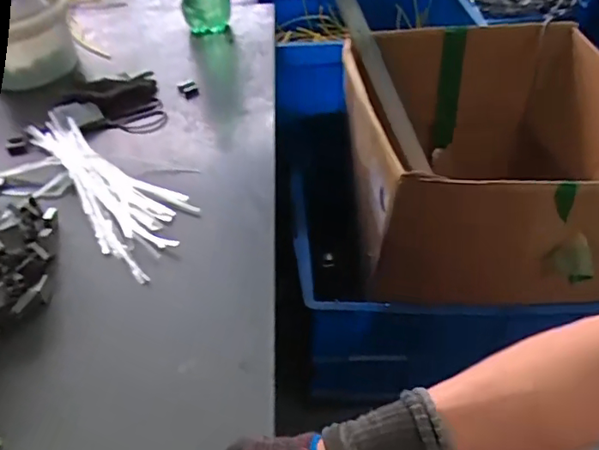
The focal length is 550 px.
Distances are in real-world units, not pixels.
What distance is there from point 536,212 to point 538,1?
38.08 inches

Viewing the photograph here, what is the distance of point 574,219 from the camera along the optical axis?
820mm

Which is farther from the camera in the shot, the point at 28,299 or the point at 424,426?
the point at 28,299

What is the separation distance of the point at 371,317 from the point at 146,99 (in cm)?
56.7

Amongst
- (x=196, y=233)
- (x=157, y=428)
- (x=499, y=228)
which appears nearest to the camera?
(x=157, y=428)

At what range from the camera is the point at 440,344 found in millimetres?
1112

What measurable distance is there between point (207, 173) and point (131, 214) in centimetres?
13.5

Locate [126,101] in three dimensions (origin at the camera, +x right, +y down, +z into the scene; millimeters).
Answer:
(-279, -199, 882)

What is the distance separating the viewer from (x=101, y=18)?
981 mm

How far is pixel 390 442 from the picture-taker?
39.4 centimetres

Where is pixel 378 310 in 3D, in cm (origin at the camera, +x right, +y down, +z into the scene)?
(14.8, 16.1, 103.1)

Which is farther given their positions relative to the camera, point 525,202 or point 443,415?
point 525,202

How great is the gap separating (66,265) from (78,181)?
0.136m

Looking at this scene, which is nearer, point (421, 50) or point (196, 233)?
point (196, 233)

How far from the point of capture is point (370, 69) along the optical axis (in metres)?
0.982

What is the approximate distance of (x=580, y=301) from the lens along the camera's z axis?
998 millimetres

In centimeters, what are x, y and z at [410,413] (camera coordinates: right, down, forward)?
(8.2, 14.0, 40.5)

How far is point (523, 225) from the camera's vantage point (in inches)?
32.96

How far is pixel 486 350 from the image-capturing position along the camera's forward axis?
109.8 centimetres

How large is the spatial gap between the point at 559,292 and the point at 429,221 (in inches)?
11.91

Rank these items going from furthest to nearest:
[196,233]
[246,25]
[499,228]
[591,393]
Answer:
[246,25] → [499,228] → [196,233] → [591,393]

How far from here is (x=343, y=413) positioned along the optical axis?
4.548ft

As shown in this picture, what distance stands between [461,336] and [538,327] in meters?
0.142
